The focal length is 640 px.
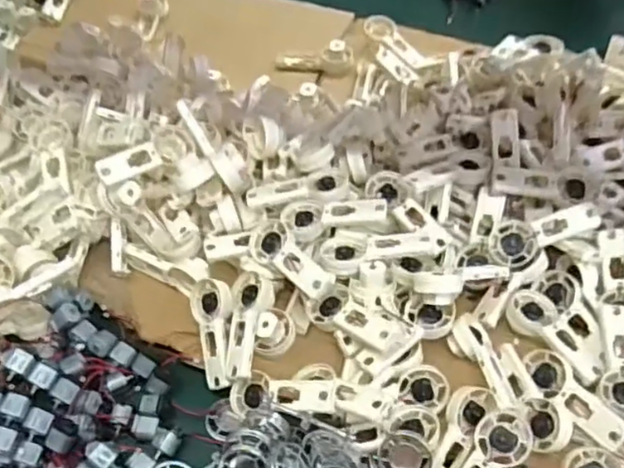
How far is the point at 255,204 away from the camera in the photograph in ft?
1.954

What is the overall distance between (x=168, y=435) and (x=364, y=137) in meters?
0.331

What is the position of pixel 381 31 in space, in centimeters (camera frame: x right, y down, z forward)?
(8.7, -24.5, 84.1)

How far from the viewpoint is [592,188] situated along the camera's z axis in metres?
0.583

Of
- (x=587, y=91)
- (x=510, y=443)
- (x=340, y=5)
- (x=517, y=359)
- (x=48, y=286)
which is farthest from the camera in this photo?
(x=340, y=5)

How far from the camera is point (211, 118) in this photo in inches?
25.26

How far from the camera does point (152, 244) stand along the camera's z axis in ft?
2.027

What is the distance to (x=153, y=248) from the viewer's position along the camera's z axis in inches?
24.25

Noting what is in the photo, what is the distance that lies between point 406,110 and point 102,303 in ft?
1.169

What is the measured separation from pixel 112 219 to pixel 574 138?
438 mm

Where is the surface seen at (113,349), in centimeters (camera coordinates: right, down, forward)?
(-16.9, 10.0, 53.4)

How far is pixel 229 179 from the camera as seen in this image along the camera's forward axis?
0.588 metres

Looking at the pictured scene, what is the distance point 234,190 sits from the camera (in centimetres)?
59.9

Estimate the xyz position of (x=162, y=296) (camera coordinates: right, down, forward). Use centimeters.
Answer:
(-13.8, 6.1, 58.4)

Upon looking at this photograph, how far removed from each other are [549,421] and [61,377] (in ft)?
1.243

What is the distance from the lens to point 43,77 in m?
0.767

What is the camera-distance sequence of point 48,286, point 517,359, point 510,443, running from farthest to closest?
point 48,286, point 517,359, point 510,443

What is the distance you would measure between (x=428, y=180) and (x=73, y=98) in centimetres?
40.3

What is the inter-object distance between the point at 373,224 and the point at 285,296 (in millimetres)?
102

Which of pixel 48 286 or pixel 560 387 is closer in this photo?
pixel 560 387

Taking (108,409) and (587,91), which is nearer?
(108,409)

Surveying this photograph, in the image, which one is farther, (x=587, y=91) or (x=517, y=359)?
(x=587, y=91)

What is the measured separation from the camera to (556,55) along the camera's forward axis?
69.1 centimetres
